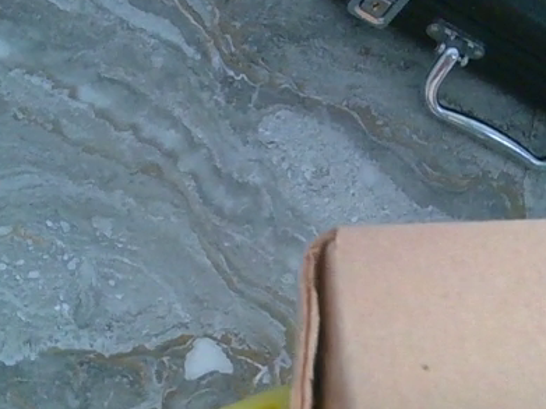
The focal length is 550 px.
Could you figure out which of pixel (429, 243) and pixel (296, 264) is farther away?
Answer: Pixel (296, 264)
how far away is pixel (221, 168) from the camera in this shot
Answer: 273mm
Tell me whether pixel (405, 73) is closer to the camera than pixel (259, 383). Write 1 for yes and 0 for no.
Answer: 0
Less than 40mm from the camera: is that where pixel (538, 325) is? Write 1 for yes and 0 for no.
Answer: 0
From the camera, how far is pixel (500, 236)?
Answer: 74mm
Let me check the distance from pixel (259, 383) to pixel (405, 73).
Answer: 192mm
